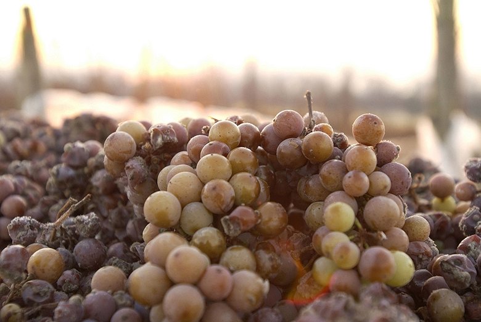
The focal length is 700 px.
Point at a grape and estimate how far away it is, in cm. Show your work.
Position in the image: (455, 271)
Edge pixels: (434, 261), (475, 280)
Apparent size = sqrt((475 - 434)**2 + (280 - 261)**2) = 45 px
Real size ~ 1.6 cm
Distance = focal length * real size / apparent size = 700 * 1.6 / 45 = 24.9 cm
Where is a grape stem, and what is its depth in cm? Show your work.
Position in the image: (68, 212)
Edge pixels: (50, 240), (88, 193)
Apparent size = sqrt((88 - 50)**2 + (240 - 193)**2) = 60 px
Real size ~ 2.5 cm
Distance = focal length * real size / apparent size = 700 * 2.5 / 60 = 29.2 cm
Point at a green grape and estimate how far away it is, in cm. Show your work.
Position in the image: (162, 209)
Edge pixels: (146, 199), (179, 219)
Apparent size = sqrt((179 - 146)**2 + (219 - 199)**2) = 39 px
Real size ~ 1.3 cm
Distance = focal length * real size / apparent size = 700 * 1.3 / 39 = 23.3 cm
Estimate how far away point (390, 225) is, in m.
0.242
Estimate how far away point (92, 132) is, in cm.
39.0
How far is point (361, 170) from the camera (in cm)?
24.7
